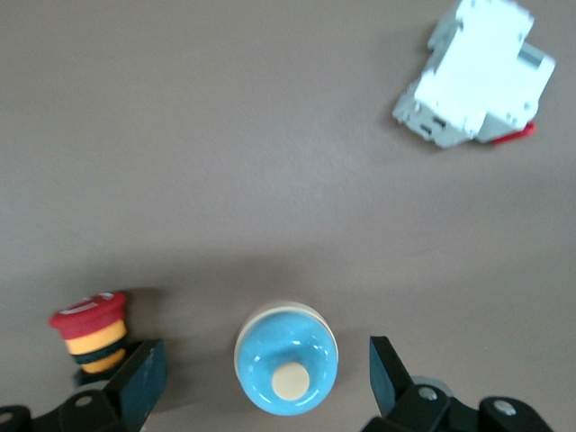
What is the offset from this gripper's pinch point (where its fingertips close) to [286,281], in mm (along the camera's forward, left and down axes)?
(58, -9, -19)

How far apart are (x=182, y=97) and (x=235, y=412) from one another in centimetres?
20.2

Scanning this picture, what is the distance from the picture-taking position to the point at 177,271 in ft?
0.711

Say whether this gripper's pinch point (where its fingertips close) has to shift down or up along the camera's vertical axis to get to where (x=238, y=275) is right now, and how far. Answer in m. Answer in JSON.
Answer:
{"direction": "up", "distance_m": 0.023}

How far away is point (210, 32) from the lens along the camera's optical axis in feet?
0.714

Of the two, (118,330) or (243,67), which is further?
(243,67)

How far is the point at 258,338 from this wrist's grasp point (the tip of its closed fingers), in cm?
3.1

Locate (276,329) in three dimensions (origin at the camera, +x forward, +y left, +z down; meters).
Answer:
(0.194, 0.007, 0.063)

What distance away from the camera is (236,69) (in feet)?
0.717

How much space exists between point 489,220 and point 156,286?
0.221 metres

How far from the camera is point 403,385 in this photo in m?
0.113

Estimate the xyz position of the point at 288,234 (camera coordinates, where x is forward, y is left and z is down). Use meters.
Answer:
(0.222, 0.001, 0.011)

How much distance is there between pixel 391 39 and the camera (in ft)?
0.741

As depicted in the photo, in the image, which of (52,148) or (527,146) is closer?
(52,148)

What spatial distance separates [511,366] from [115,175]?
28.7cm

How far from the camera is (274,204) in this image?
22.1cm

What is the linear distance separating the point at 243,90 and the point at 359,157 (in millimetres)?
85

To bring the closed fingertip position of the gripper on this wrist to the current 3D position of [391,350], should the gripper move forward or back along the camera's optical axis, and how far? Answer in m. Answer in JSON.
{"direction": "back", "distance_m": 0.030}

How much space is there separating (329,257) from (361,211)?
3.6cm

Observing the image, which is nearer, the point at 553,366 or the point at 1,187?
the point at 1,187

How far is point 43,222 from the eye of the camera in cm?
21.1

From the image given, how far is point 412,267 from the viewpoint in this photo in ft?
0.747

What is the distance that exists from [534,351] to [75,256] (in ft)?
1.003

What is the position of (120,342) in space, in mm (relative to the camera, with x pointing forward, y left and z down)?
(195, 96, 71)

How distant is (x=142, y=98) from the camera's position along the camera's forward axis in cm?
21.5
